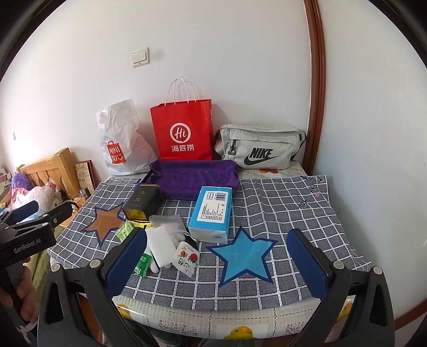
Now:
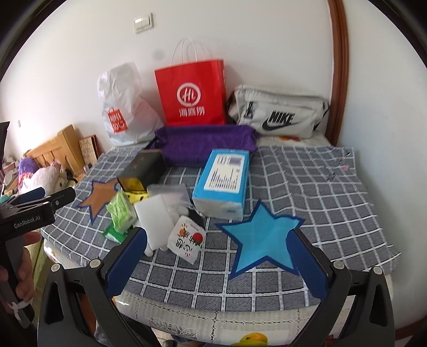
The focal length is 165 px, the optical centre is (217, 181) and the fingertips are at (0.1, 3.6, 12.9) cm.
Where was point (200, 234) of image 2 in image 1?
[195, 254]
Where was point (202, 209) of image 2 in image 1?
[195, 236]
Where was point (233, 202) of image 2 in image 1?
[220, 230]
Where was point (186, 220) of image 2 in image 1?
[185, 244]
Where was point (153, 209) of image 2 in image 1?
[159, 237]
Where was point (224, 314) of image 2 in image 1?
[217, 313]
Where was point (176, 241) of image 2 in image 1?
[178, 260]
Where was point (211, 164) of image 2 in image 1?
[201, 199]
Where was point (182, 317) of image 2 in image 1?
[185, 317]
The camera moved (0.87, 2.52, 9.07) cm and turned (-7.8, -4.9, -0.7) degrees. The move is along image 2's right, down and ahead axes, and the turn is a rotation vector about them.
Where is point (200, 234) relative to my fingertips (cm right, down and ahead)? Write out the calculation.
Same point in image 1: (195, 254)
Lens distortion: small
With the camera's turn undone = (195, 254) rotated by (7.8, 4.9, 0.7) degrees = (209, 228)
Shift in x = 209 - 200 = 9 px, too small to triangulate
Depth: about 26.4 cm
Right of the camera: about -2.8 cm
Down from the camera: about 8.9 cm
From the fingertips = (right, down, depth) - fingertips = (-2.8, 8.9, 26.4) - (0.1, 3.6, 12.9) = (-2.9, 5.3, 13.5) cm
Between the fingers? no
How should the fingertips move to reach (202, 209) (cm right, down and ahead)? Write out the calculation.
Same point in image 1: (195, 236)
Lens distortion: small
With the camera's turn undone = (195, 236) rotated by (7.8, 4.9, 0.7) degrees = (209, 211)
Shift in x = 209 - 202 = 7 px, too small to triangulate
Depth: about 30.4 cm
Right of the camera = (x - centre x) * depth / focal length = (202 - 217) * 30.4 / 165 = -2.8 cm
Down from the camera = (y - centre y) * depth / focal length = (209 - 181) * 30.4 / 165 = 5.2 cm
From the fingertips = (right, down, depth) - fingertips = (-2.8, 5.2, 30.4) - (0.1, 3.6, 12.9) = (-2.9, 1.6, 17.5) cm
Between the fingers? no
